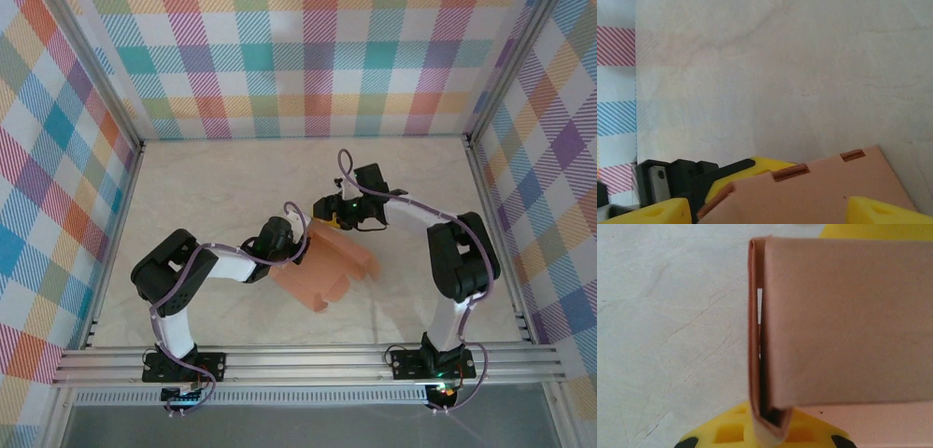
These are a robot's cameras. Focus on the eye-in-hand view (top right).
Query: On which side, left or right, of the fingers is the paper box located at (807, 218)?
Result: right
